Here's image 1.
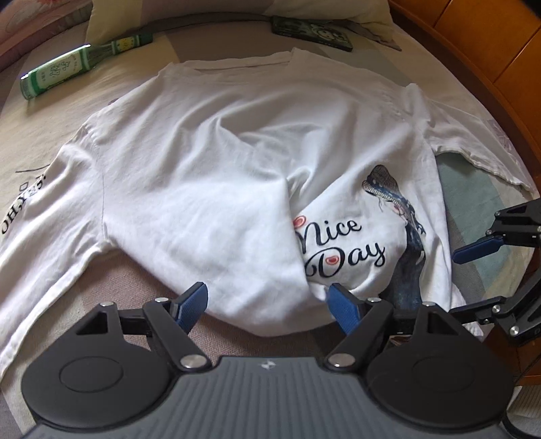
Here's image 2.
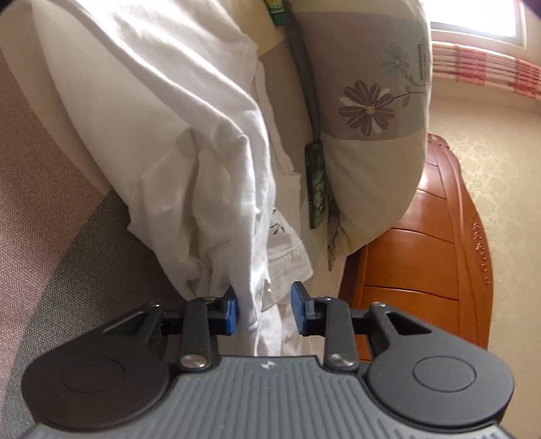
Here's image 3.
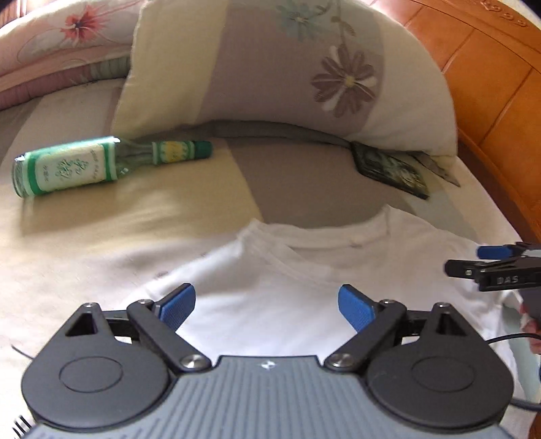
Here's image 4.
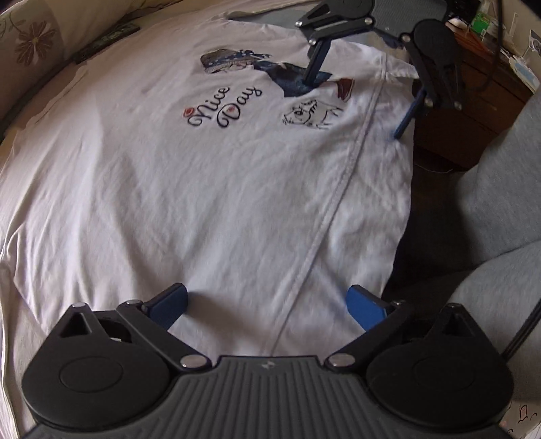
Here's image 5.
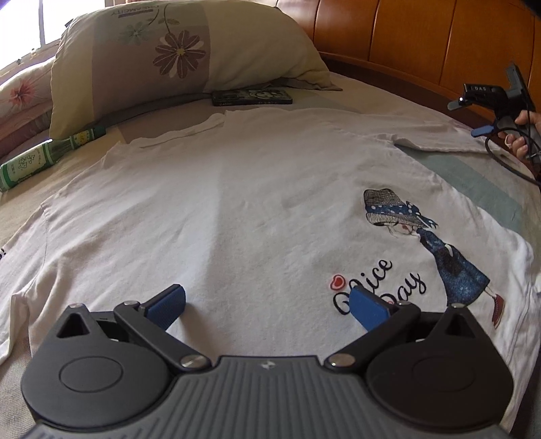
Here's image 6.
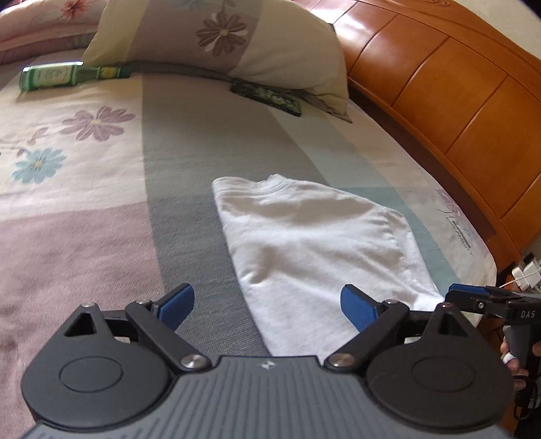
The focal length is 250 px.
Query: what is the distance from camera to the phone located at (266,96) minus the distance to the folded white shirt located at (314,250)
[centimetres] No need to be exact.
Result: Estimated 26 centimeters.
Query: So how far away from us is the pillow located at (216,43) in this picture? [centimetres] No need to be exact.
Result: Approximately 41 centimeters.
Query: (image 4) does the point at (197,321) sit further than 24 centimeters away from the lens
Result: Nope
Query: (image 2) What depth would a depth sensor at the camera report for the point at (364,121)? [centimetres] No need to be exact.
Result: Its depth is about 39 centimeters.
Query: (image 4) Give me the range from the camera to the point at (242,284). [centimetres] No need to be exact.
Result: Close to 15 centimeters.
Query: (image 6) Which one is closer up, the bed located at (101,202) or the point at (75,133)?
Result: The nearer one is the bed located at (101,202).
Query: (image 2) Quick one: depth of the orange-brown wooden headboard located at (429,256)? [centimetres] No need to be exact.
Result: I'd say 82 centimeters.
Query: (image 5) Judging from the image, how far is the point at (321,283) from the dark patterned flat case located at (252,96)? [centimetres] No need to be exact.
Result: About 42 centimeters.
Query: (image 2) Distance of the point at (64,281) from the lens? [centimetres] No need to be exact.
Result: 9 centimeters or so.
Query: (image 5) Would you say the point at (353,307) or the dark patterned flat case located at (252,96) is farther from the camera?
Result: The dark patterned flat case located at (252,96) is further.
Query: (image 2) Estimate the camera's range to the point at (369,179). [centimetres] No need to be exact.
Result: The depth is 48 centimeters.
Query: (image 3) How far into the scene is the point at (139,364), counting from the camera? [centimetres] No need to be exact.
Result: 5 centimeters, roughly.
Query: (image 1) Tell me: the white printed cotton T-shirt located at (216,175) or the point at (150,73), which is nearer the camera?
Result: The white printed cotton T-shirt located at (216,175) is the nearer one.
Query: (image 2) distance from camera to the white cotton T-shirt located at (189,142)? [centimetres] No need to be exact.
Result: Maybe 14 centimeters.
